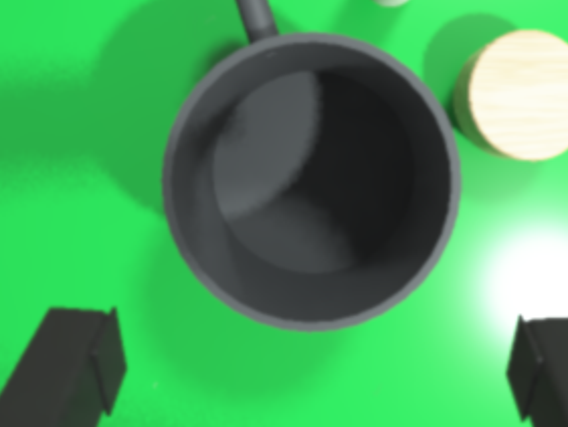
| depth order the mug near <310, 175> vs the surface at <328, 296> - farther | mug near <310, 175> |
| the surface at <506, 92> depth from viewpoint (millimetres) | 236 |
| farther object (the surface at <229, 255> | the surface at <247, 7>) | surface at <229, 255> |
